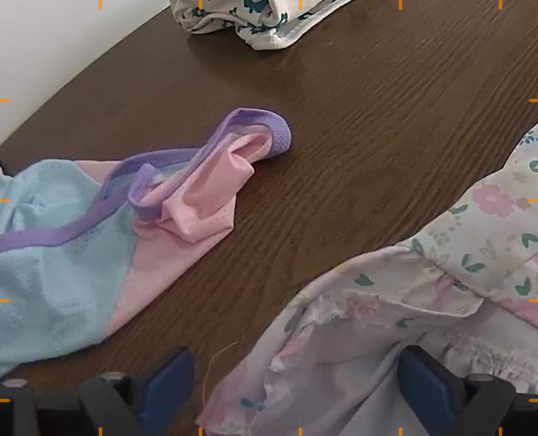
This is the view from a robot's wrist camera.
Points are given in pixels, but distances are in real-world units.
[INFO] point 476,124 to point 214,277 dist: 161 millimeters
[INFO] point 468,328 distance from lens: 144 millimeters
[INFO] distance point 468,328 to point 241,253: 112 millimeters
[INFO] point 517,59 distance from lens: 250 millimeters
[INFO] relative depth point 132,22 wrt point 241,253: 241 millimeters
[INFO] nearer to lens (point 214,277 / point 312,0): point 214,277
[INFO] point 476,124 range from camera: 226 millimeters
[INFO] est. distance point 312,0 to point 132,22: 236 millimeters
